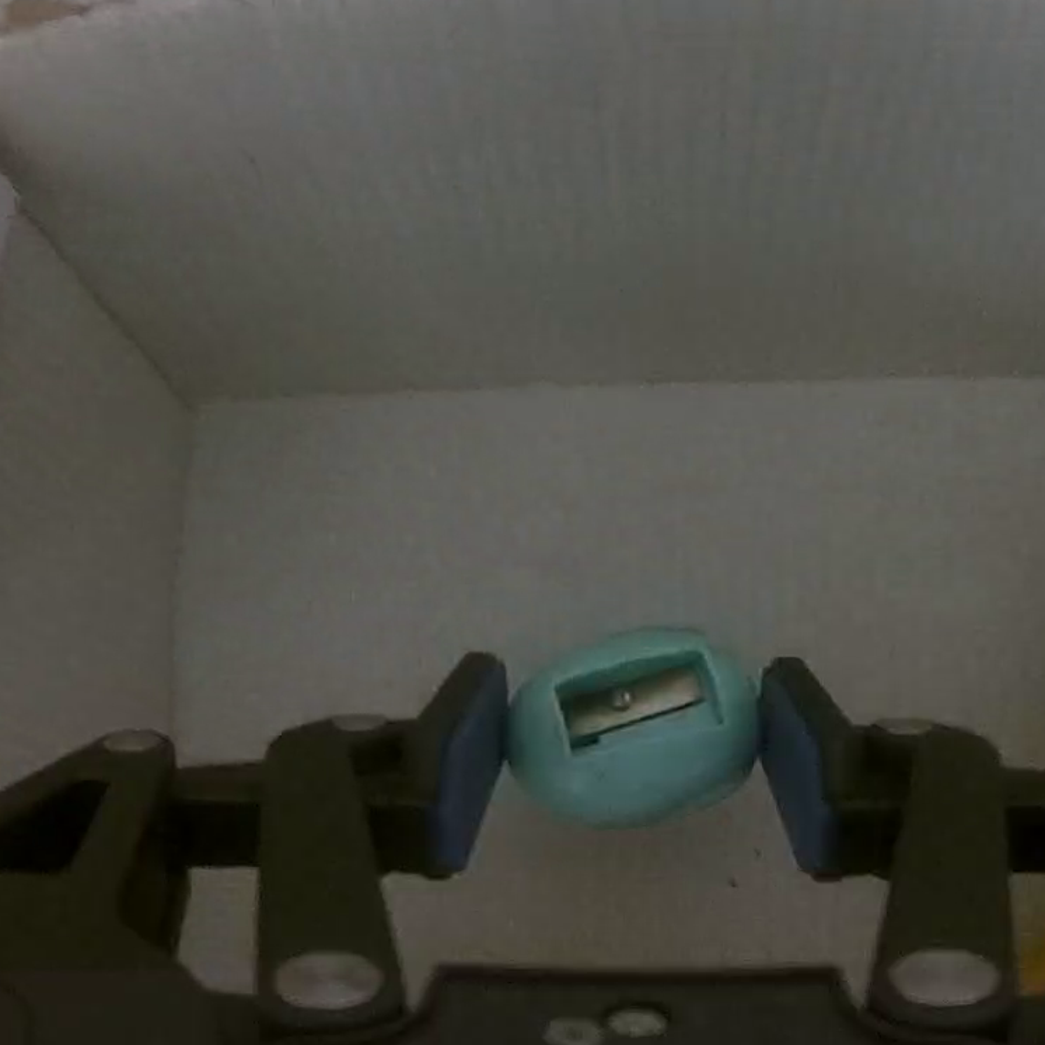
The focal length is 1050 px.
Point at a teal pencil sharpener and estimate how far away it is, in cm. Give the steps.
Pixel: (635, 729)
Opposite edges: (604, 641), (663, 818)
Size in pixels = sqrt((663 - 604)^2 + (818 - 641)^2) = 187 px
True size: about 2.4 cm
Distance from the camera = focal length * true size / size in pixels = 1050 * 2.4 / 187 = 13.5 cm
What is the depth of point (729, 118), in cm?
13.1
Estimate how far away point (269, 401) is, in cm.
19.8
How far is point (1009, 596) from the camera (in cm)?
18.6
